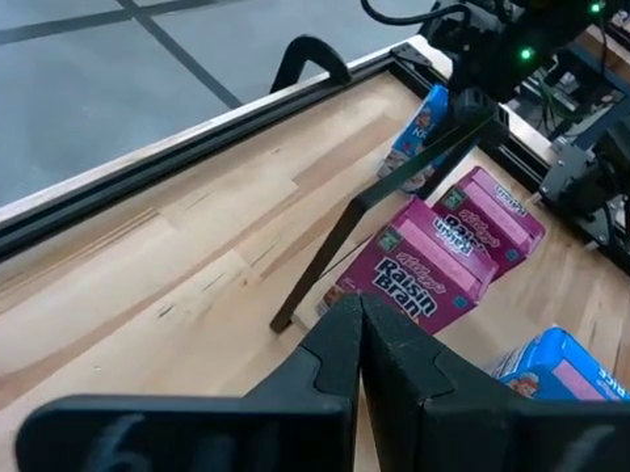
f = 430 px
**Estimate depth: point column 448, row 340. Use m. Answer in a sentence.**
In camera coordinates, point column 448, row 340 has a depth of 0.384 m.

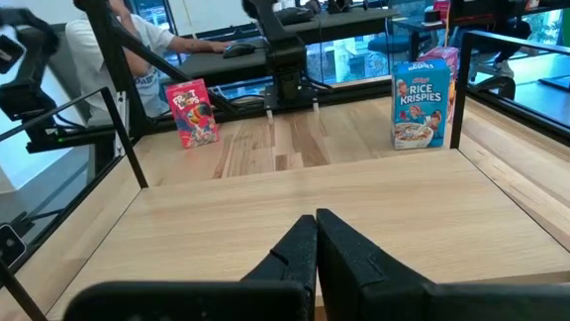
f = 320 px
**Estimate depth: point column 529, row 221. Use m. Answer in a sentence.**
In camera coordinates, point column 529, row 221 has a depth of 0.265 m.

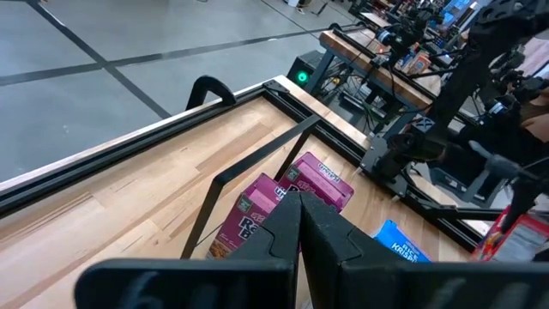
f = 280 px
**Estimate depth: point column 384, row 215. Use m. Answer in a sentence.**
In camera coordinates, point column 384, row 215 has a depth of 0.603 m.

